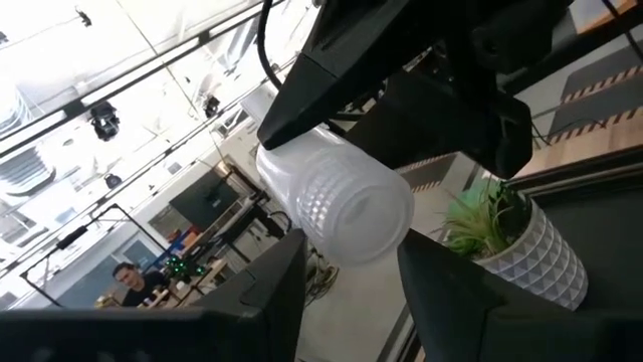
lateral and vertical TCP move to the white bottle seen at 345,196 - 4 millimeters left / 21 millimeters up
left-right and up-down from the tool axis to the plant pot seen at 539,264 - 238 millimeters right / 161 millimeters down
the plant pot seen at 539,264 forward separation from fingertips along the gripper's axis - 224 millimeters
